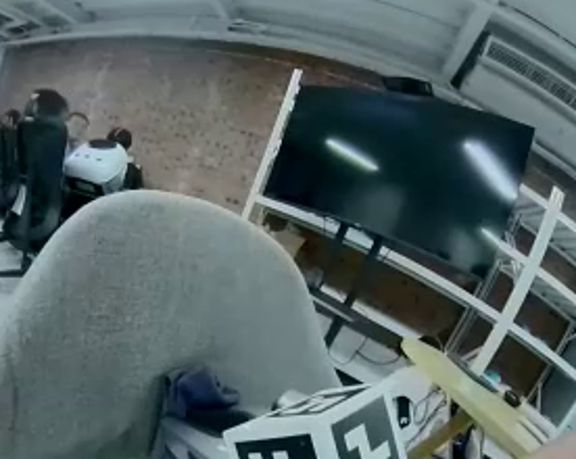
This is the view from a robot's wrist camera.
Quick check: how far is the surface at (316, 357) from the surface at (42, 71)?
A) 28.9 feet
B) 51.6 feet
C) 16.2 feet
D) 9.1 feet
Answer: C
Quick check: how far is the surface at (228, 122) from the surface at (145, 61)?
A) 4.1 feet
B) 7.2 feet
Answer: A
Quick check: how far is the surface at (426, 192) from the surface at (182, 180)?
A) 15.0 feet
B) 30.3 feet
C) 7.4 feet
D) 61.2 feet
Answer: C
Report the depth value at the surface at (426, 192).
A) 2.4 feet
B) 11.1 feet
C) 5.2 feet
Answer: C
